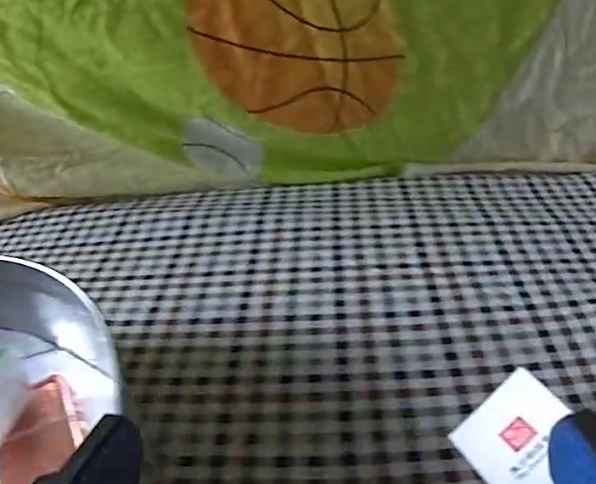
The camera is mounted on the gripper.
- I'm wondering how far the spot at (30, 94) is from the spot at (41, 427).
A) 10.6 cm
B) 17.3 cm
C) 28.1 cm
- C
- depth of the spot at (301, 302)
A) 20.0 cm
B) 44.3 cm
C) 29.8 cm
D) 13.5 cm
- C
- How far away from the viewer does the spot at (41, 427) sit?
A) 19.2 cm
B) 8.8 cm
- A
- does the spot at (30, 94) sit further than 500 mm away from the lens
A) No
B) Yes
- A
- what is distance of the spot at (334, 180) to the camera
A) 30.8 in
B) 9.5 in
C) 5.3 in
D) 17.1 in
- D
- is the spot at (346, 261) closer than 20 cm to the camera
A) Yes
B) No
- B
